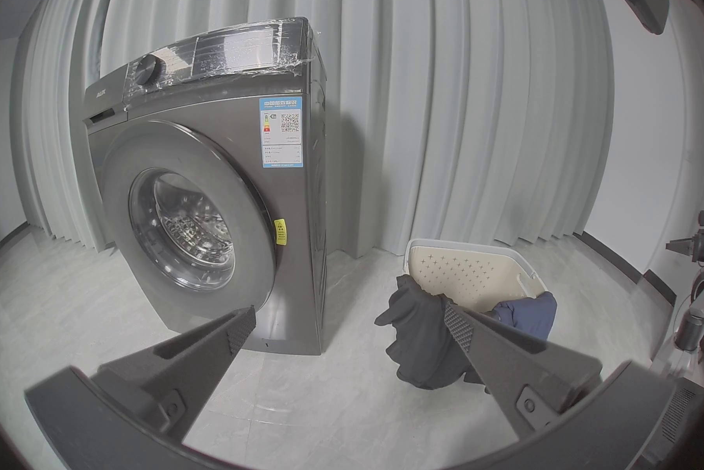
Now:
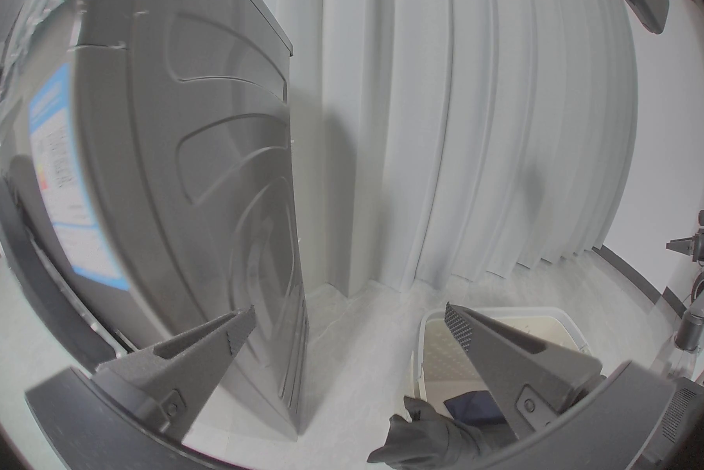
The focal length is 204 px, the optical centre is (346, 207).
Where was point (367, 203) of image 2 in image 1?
[371, 182]
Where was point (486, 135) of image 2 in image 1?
[457, 133]
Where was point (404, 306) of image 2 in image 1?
[400, 266]
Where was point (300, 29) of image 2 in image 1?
[327, 59]
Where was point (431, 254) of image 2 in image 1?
[421, 226]
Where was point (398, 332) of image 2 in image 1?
[396, 283]
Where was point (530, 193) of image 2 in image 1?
[501, 179]
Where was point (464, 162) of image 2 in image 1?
[443, 153]
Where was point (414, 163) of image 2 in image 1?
[405, 154]
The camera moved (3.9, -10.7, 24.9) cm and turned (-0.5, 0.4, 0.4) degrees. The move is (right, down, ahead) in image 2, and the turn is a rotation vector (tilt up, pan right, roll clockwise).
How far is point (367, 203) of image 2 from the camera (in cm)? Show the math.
Same point in image 1: (371, 182)
Lens distortion: small
Without the rotation = (371, 182) rotated by (0.5, -0.4, -0.4) degrees = (369, 180)
Shift in y = 180 - 203 = -23 px
Pixels from centre = 180 - 207 = -27 px
Depth = (focal length × move down - pixels from centre × move ahead) / shift = (204 × (-10.7) - (-27) × 24.9) / (-23) = (-2182.8 - (-672.3)) / (-23) = -1510.5 / (-23) = 65.7 cm
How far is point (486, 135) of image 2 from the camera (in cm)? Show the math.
Same point in image 1: (457, 133)
Lens distortion: too large to triangulate
Estimated depth ≈ 54.7 cm
